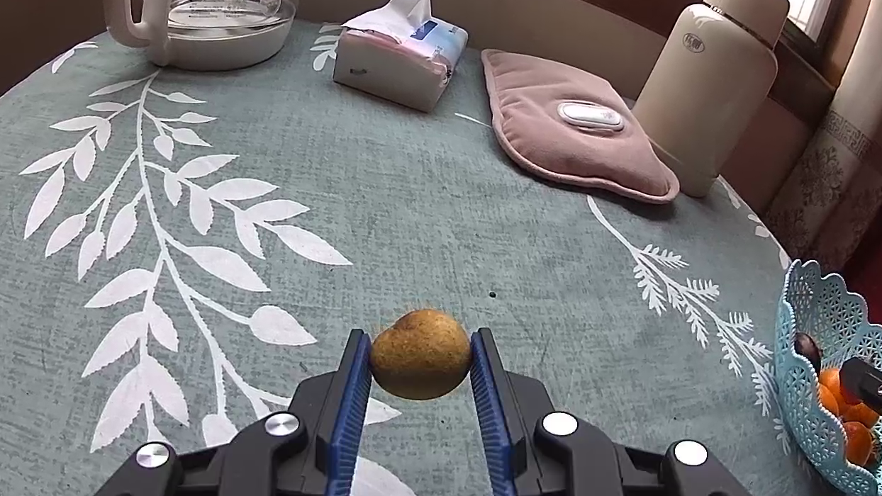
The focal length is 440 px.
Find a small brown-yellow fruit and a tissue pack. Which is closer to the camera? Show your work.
Small brown-yellow fruit: pixel (422, 356), depth ≈ 10.9 cm
Tissue pack: pixel (398, 55), depth ≈ 33.2 cm
Depths: 10.9 < 33.2
Closer: small brown-yellow fruit
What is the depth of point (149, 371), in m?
0.141
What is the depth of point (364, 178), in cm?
26.2
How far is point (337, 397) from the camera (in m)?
0.086
